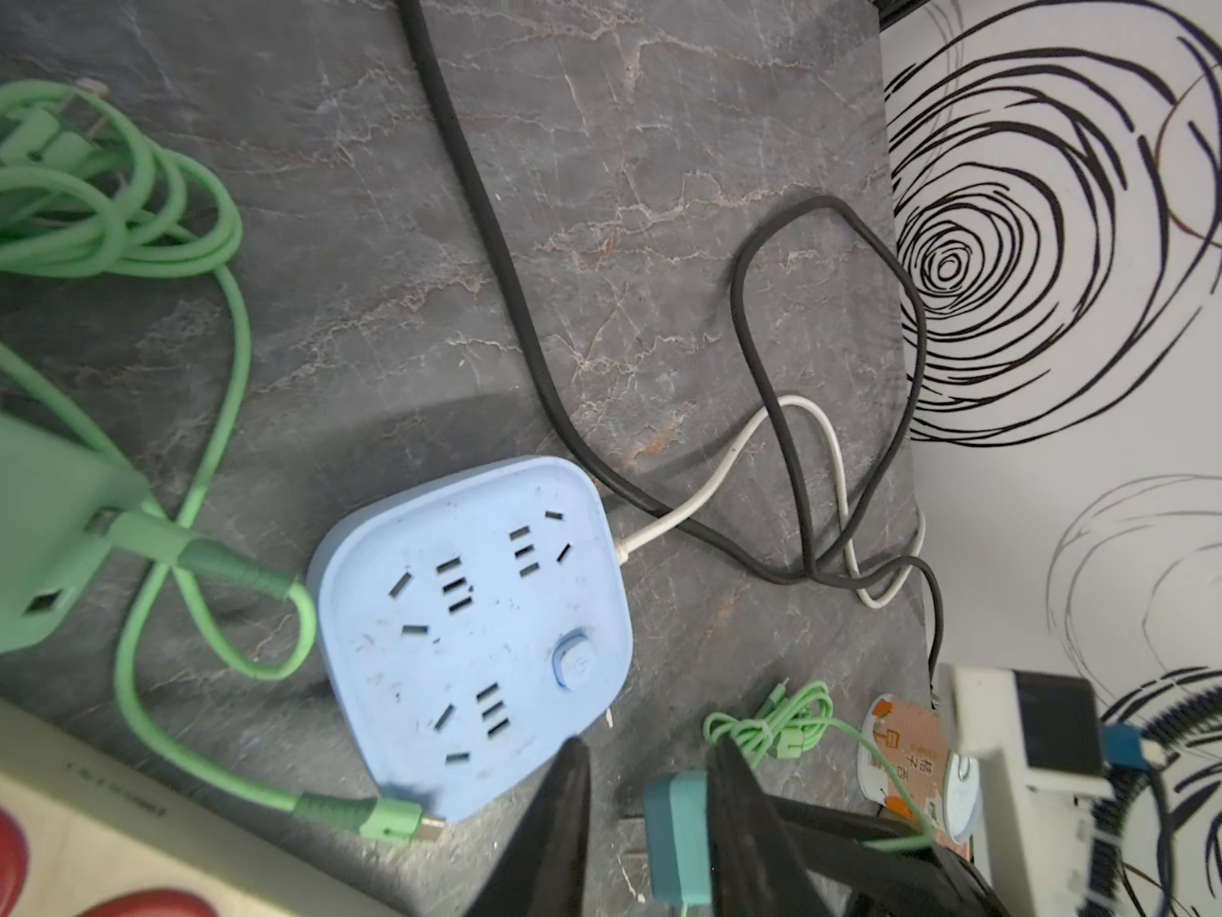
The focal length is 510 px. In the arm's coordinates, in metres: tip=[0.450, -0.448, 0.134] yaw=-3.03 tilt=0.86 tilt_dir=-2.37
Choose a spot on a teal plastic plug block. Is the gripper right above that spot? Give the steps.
Teal plastic plug block: pixel (679, 794)
Going straight down, the gripper lands at: (461, 641)
Error right in the picture ≈ 0.091 m
Error up in the picture ≈ -0.079 m
Picture right, in the arm's axes = (cos(yaw), sin(yaw)) = (cos(-3.03), sin(-3.03)) = (-0.994, -0.111)
Picture up, in the arm's axes = (-sin(yaw), cos(yaw)) = (0.111, -0.994)
Move = error right × picture right + error up × picture up = 0.091 × (-0.994, -0.111) + (-0.079) × (0.111, -0.994) = (-0.099, 0.068) m
New position = tip + move = (0.450, -0.448) + (-0.099, 0.068) = (0.351, -0.380) m
Distance to move = √((-0.099)² + 0.068²) = 0.120 m
Lined up (within 0.02 m)? 0.120 ≥ 0.02, so no
